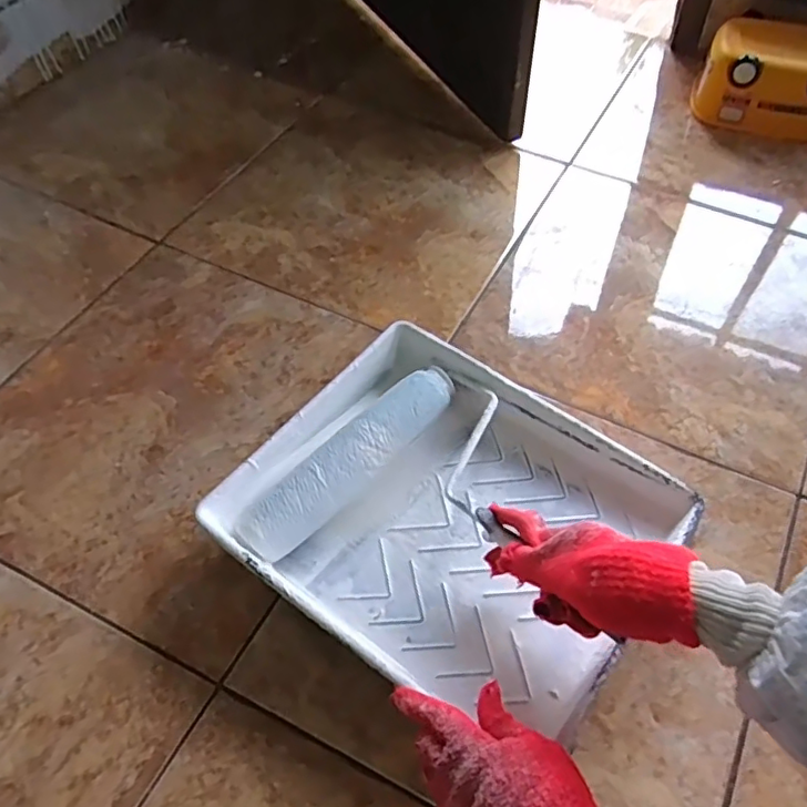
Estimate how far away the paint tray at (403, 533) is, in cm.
57.2
